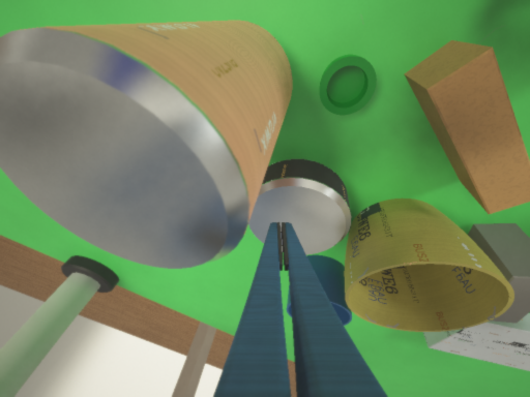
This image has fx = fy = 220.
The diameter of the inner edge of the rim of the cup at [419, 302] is 9.2 cm.
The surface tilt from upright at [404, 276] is 11 degrees.
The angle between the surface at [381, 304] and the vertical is 5 degrees.
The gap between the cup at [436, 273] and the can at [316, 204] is 0.7 cm.
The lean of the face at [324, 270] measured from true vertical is 1 degree.
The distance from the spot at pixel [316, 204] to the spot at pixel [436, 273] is 13.4 cm.
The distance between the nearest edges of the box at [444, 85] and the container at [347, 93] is 1.7 cm.
